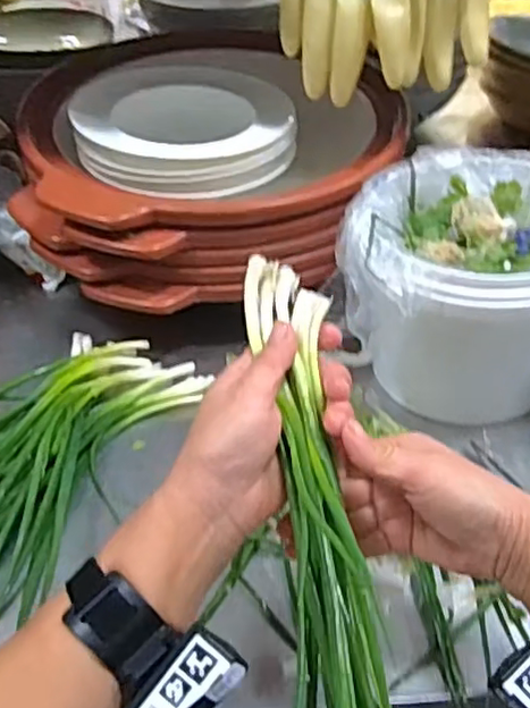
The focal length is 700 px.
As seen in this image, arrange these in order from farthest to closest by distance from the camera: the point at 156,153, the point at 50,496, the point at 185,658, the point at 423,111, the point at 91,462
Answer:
the point at 423,111 → the point at 156,153 → the point at 91,462 → the point at 50,496 → the point at 185,658

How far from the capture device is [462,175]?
2.103 feet

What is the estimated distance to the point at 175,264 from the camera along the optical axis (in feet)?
2.144

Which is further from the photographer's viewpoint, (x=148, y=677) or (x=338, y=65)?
(x=338, y=65)

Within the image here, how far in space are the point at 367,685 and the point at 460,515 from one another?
10.1cm

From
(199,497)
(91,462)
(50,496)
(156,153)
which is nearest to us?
(199,497)

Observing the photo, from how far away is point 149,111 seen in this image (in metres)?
0.722

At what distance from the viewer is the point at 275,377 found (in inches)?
15.51

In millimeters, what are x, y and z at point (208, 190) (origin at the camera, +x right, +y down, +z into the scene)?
(-52, -151, 701)

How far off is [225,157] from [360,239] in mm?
199

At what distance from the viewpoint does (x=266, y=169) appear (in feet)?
2.313

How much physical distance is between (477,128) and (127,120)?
66.0cm

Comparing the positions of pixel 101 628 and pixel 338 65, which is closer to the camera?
pixel 101 628

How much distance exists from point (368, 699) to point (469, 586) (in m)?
0.194

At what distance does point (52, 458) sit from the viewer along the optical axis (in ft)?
1.806

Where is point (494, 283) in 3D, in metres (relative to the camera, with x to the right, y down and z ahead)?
(0.168, -0.049, 0.509)

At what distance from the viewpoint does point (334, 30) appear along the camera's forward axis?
62.6 cm

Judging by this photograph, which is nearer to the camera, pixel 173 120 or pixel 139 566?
pixel 139 566

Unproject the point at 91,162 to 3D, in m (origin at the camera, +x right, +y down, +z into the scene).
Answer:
(-0.157, -0.169, 0.687)

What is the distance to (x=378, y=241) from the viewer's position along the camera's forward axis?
1.799ft

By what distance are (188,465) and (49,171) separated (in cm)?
41.0

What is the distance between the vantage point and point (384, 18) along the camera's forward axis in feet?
2.010

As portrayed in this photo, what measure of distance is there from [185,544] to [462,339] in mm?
286
